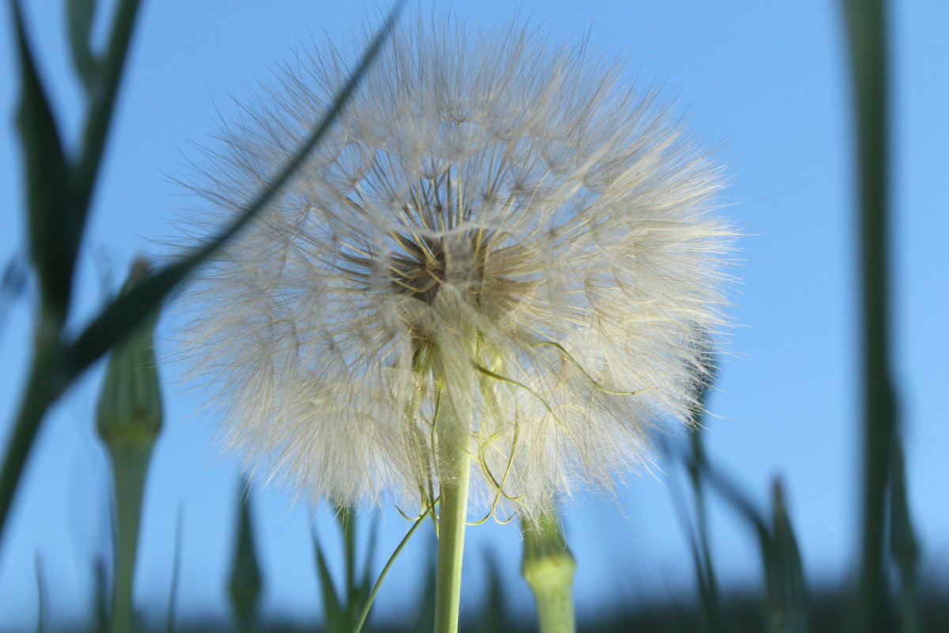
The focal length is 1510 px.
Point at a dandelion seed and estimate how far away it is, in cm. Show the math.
Location: (460, 274)
Opposite edges: (190, 339), (715, 214)
Apparent size = √((715 − 190)² + (339 − 214)²) = 540 px
Real size ≈ 8.3 cm
Distance = focal length × real size ÷ apparent size = 1510 × 8.3 ÷ 540 = 23.2 cm
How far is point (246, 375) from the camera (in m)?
0.234
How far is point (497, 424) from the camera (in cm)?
23.3
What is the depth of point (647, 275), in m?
0.236
